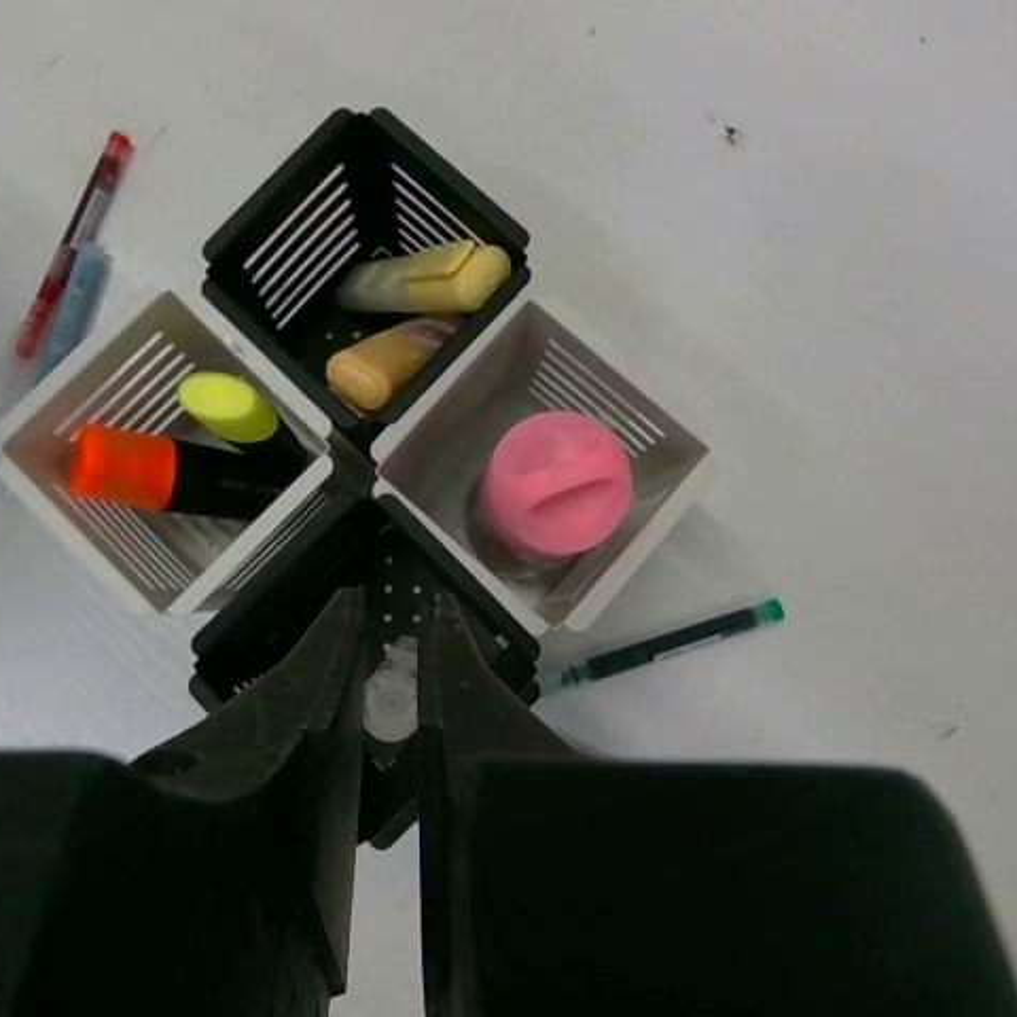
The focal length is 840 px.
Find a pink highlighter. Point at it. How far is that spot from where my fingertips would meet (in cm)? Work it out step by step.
Where the fingertips would meet: at (394, 609), depth ≈ 14.9 cm
Pink highlighter: at (556, 484), depth ≈ 22.7 cm
Forward = object depth − fingertip depth = 22.7 − 14.9 = 7.8 cm
Right of the fingertips ≈ 4.1 cm
Down from the fingertips ≈ -2.4 cm
Distance = √(forward² + right² + down²) = √(7.8² + 4.1² + (-2.4)²) = 9.1 cm
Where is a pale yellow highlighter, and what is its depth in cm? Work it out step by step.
Location: (426, 276)
Edges: (424, 248), (424, 312)
Apparent size = 312 − 248 = 64 px
True size ≈ 2.2 cm
Depth = focal length × true size ÷ apparent size = 840 × 2.2 ÷ 64 = 28.9 cm
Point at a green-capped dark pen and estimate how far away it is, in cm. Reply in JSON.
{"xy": [666, 645], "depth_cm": 34.9}
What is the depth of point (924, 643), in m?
0.352
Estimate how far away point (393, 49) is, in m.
0.387
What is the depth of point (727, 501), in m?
0.360
